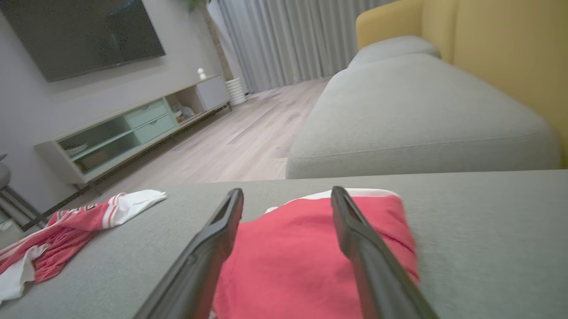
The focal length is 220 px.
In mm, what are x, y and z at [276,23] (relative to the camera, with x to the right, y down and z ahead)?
(-123, -2324, 3238)

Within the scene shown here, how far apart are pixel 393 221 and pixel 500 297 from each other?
8.8cm

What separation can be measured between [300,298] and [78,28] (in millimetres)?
2681

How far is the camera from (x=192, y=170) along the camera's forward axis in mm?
1586

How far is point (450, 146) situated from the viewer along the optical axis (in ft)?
1.369

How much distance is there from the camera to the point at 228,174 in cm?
136.7

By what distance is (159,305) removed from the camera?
5.5 centimetres

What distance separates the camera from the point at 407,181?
302mm

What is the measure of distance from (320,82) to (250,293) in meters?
3.384

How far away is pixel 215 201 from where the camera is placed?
0.386m

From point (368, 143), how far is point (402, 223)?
13.21 inches

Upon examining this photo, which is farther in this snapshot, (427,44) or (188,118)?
(188,118)

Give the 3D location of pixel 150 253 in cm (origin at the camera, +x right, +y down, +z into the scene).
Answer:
(-18.8, 10.7, 30.2)

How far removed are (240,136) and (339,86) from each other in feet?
4.051

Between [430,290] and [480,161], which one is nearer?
[430,290]

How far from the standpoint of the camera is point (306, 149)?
0.554 metres

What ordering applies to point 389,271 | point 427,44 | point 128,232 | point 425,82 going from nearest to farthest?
point 389,271, point 128,232, point 425,82, point 427,44

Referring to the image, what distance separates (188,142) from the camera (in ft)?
7.468

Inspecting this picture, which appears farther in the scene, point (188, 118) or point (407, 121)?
point (188, 118)

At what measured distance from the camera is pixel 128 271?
0.284 meters

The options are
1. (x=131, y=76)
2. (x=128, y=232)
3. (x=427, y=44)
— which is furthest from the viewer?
(x=131, y=76)

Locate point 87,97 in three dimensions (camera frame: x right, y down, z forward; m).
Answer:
(-1.729, -0.708, 1.852)

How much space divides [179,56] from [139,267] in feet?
10.261
